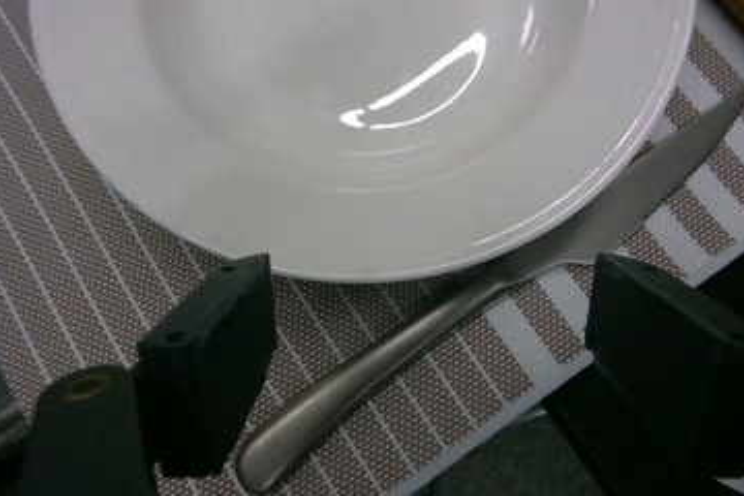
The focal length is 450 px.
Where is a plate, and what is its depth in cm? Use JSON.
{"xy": [368, 139], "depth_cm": 16.3}
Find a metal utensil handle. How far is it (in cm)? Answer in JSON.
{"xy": [277, 447], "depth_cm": 14.4}
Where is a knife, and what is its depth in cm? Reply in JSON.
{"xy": [594, 232], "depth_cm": 16.1}
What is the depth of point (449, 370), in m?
0.154
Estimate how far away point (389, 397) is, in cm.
15.2
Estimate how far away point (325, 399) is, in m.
0.147
